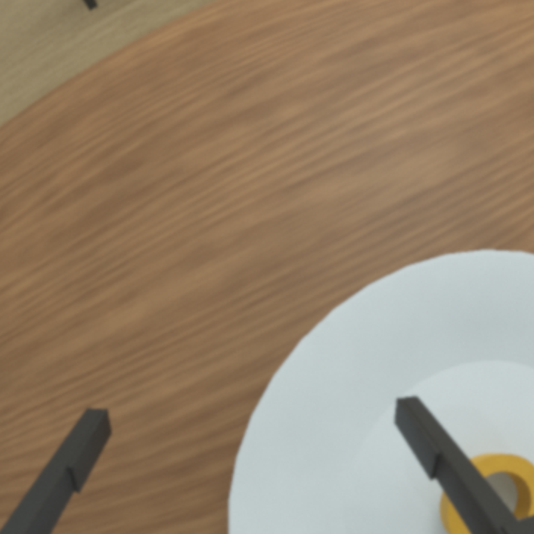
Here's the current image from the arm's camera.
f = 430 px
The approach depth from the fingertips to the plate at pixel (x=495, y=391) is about 0.037 m.
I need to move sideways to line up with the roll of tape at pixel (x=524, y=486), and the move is 0.123 m right.
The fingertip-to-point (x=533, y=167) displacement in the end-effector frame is 0.176 m right, 0.099 m up and 0.096 m forward.
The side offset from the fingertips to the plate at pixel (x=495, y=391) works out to 0.119 m right.
